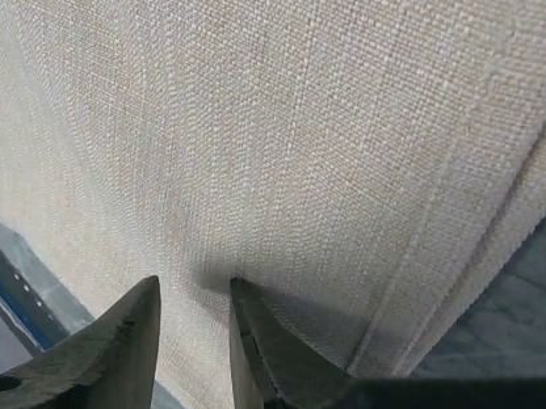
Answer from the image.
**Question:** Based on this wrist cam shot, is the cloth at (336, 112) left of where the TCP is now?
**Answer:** No.

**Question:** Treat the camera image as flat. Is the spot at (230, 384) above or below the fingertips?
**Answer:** Below.

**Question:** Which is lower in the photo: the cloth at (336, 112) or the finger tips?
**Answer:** The finger tips.

